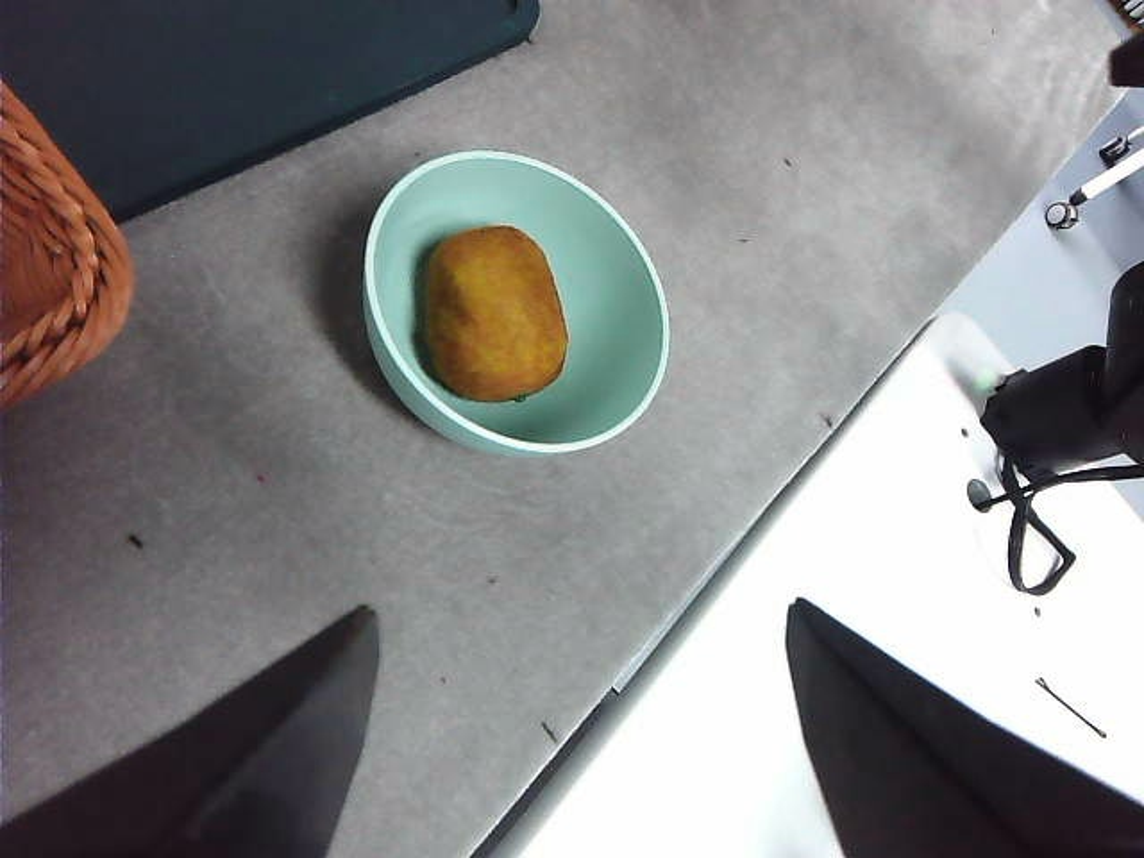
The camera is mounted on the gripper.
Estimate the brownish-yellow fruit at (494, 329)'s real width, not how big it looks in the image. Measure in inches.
2.1 in
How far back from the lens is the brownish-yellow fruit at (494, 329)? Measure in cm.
29.9 cm
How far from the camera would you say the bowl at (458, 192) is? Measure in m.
0.319 m
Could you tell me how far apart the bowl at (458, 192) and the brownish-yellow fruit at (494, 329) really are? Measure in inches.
2.4 in
